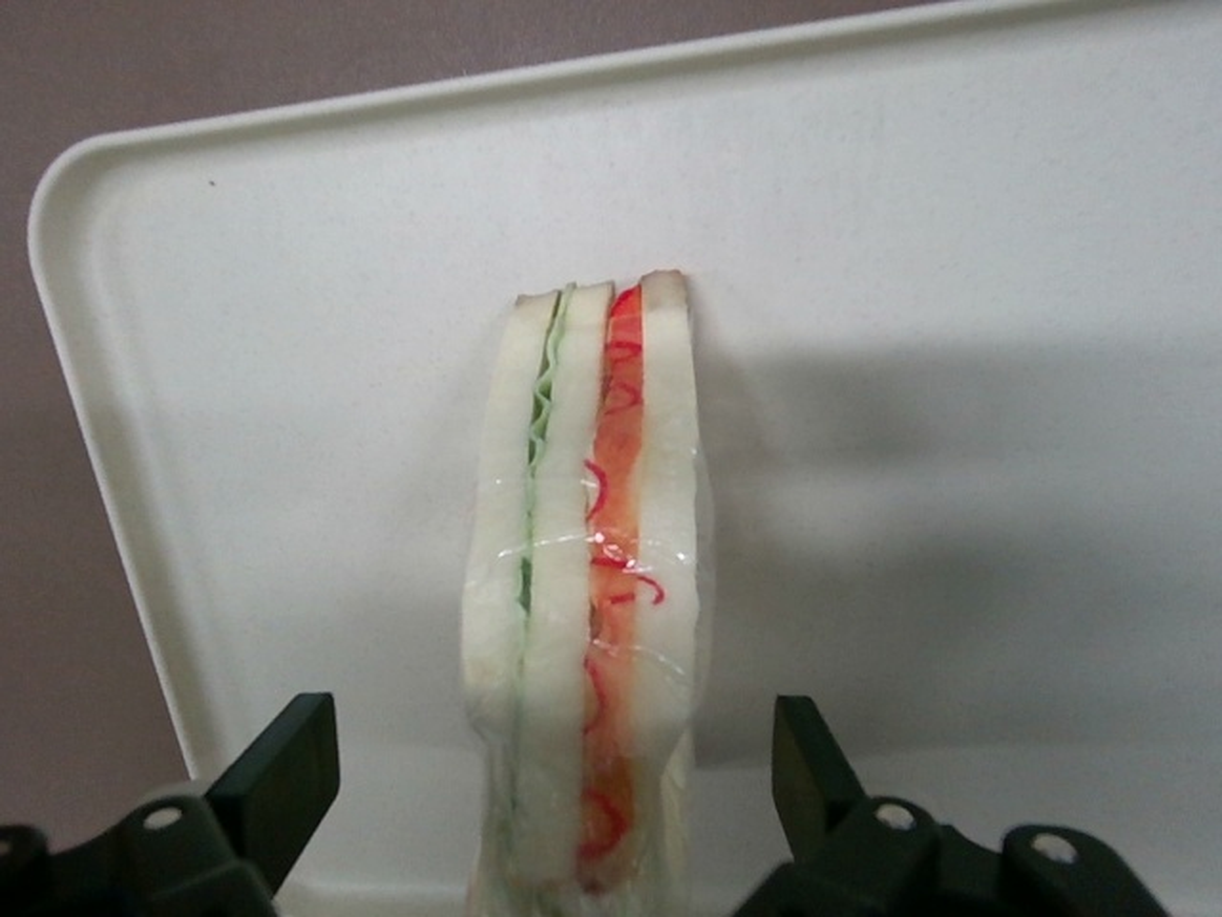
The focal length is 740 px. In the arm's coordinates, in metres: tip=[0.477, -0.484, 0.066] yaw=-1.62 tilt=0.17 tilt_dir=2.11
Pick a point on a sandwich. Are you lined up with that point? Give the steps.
Sandwich: at (594, 572)
Where the gripper would land: (561, 705)
Error right in the image ≈ 0.009 m
Error up in the image ≈ 0.036 m
Image right, in the arm's axes = (cos(yaw), sin(yaw)) = (cos(-1.62), sin(-1.62)) = (-0.049, -0.999)
Image up, in the arm's axes = (-sin(yaw), cos(yaw)) = (0.999, -0.049)
Move = error right × image right + error up × image up = 0.009 × (-0.049, -0.999) + 0.036 × (0.999, -0.049) = (0.036, -0.011) m
Goal = tip + move = (0.477, -0.484) + (0.036, -0.011) = (0.513, -0.495) m
Length of the move = √(0.036² + (-0.011)²) = 0.038 m
Lined up (within 0.02 m)? 0.038 ≥ 0.02, so no
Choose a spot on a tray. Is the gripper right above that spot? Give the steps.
Tray: at (289, 381)
Where the gripper would land: (561, 705)
Error right in the image ≈ -0.093 m
Error up in the image ≈ 0.062 m
Image right, in the arm's axes = (cos(yaw), sin(yaw)) = (cos(-1.62), sin(-1.62)) = (-0.049, -0.999)
Image up, in the arm's axes = (-sin(yaw), cos(yaw)) = (0.999, -0.049)
Move = error right × image right + error up × image up = -0.093 × (-0.049, -0.999) + 0.062 × (0.999, -0.049) = (0.066, 0.090) m
Goal = tip + move = (0.477, -0.484) + (0.066, 0.090) = (0.543, -0.394) m
Length of the move = √(0.066² + 0.090²) = 0.112 m
Lined up (within 0.02 m)? 0.112 ≥ 0.02, so no
